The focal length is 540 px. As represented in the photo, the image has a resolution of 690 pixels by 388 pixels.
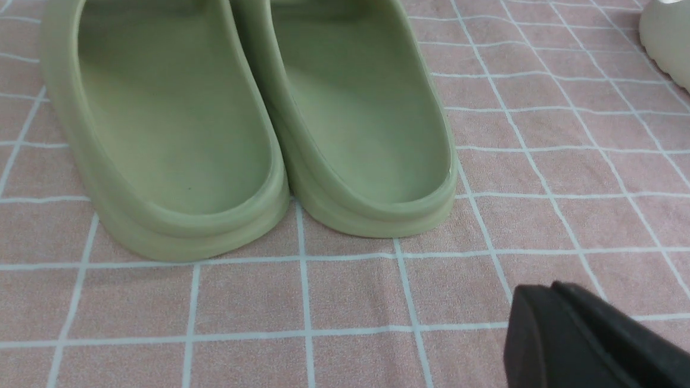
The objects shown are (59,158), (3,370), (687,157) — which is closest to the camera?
(3,370)

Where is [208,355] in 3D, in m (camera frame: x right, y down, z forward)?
(-0.055, 0.066, 0.219)

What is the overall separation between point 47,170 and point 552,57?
0.36m

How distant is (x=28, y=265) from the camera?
9.33 inches

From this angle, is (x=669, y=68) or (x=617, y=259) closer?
(x=617, y=259)

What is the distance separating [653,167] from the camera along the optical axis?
34.5 cm

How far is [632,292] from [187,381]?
21.5cm

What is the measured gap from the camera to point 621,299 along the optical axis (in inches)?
10.55

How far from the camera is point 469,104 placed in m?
0.37

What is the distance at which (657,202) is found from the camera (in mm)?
322

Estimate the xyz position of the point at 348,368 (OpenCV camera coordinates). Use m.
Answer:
(0.001, 0.072, 0.223)

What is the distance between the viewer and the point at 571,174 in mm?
329

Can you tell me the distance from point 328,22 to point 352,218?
16.7 cm

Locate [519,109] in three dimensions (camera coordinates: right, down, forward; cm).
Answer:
(11.9, -5.8, 37.1)

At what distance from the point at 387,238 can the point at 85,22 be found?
22.2 centimetres

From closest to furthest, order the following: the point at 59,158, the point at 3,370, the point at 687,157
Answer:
the point at 3,370
the point at 59,158
the point at 687,157

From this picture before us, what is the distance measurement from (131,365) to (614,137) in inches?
12.62

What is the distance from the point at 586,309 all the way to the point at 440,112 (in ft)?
0.68

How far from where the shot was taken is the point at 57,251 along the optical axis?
9.60 inches

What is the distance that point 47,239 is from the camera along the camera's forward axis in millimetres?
247

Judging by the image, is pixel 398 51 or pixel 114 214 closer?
pixel 114 214

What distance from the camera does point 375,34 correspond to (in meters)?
0.34
